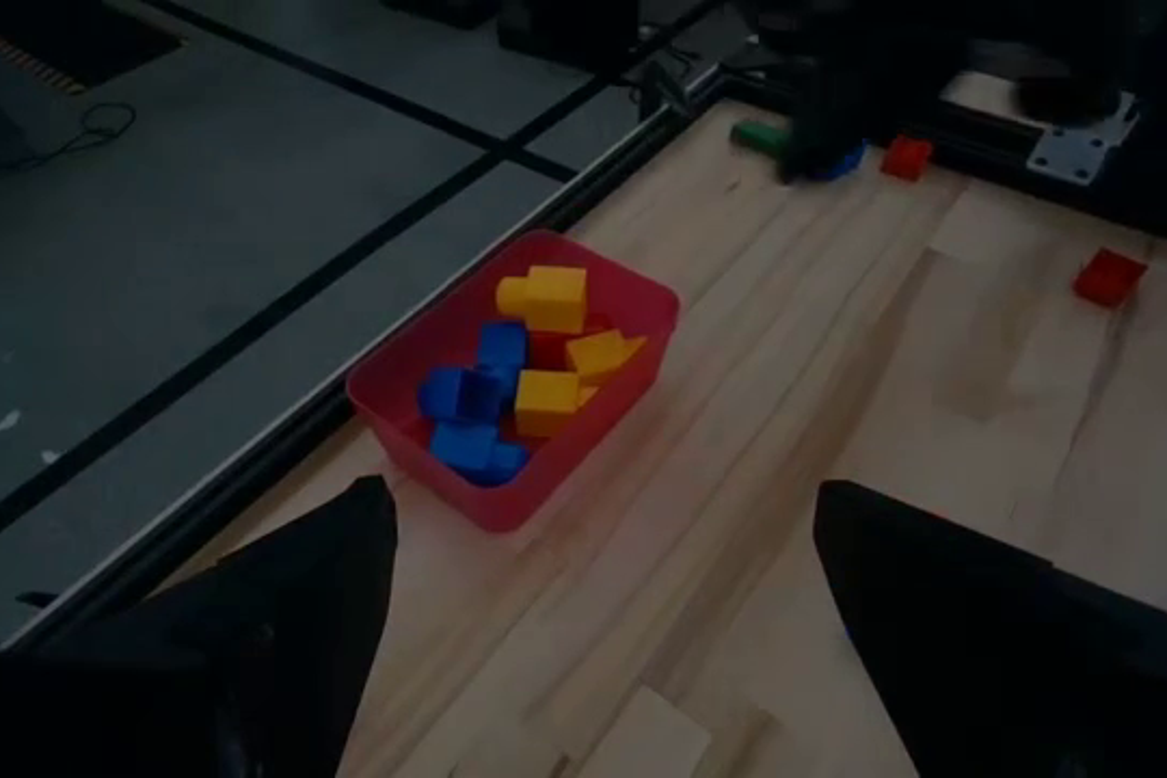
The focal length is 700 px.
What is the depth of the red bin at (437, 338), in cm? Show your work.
Actual size ~ 13.4 cm
Opposite edges: (446, 295), (600, 437)
Size in the image = sqrt((600 - 446)**2 + (437 - 295)**2) = 209 px
Depth = focal length * actual size / size in the image = 700 * 13.4 / 209 = 44.9 cm
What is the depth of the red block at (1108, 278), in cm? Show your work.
Actual size ~ 3.5 cm
Opposite edges: (1087, 265), (1131, 292)
Size in the image = sqrt((1131 - 1087)**2 + (292 - 265)**2) = 52 px
Depth = focal length * actual size / size in the image = 700 * 3.5 / 52 = 47.1 cm
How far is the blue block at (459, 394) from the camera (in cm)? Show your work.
Actual size ~ 5.0 cm
Opposite edges: (420, 392), (500, 397)
Size in the image = sqrt((500 - 420)**2 + (397 - 392)**2) = 80 px
Depth = focal length * actual size / size in the image = 700 * 5.0 / 80 = 43.8 cm
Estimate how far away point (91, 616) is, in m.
0.379
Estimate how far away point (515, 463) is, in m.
0.415
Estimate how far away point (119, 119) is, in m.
2.435
